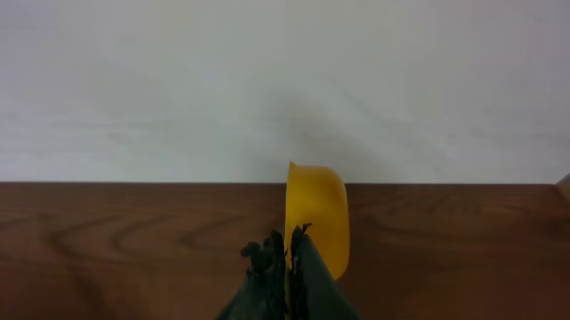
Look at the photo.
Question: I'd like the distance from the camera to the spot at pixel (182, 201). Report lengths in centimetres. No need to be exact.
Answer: I'd say 49 cm.

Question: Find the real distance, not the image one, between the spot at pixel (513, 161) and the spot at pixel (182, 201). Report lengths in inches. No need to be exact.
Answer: It's about 23 in.

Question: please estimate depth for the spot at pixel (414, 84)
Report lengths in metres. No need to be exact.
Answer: Its depth is about 0.37 m.

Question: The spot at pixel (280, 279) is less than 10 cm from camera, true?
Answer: Yes.

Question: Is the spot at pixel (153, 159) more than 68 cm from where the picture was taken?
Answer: No.

